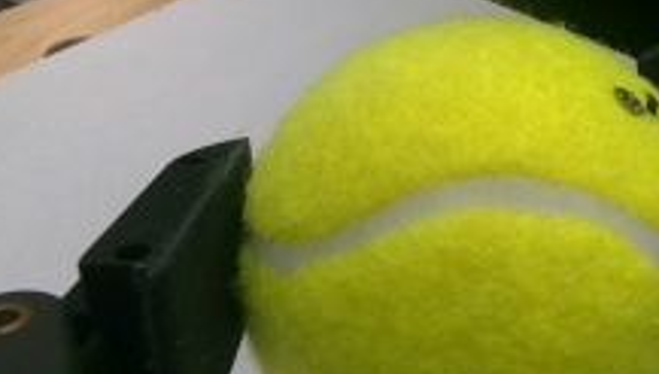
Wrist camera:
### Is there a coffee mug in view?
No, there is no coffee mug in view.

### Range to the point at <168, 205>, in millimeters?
Its depth is about 92 millimetres.

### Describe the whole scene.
A bright yellow tennis ball with a pale curved seam fills much of the view, with a black gripper finger beside it on the left. Behind them is a plain white surface, with a bit of light wood in the top left corner and a dark area in the top right.

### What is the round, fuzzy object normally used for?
It is normally hit back and forth with rackets in a game of tennis.

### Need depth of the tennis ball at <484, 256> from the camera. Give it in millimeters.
Close to 74 millimetres.

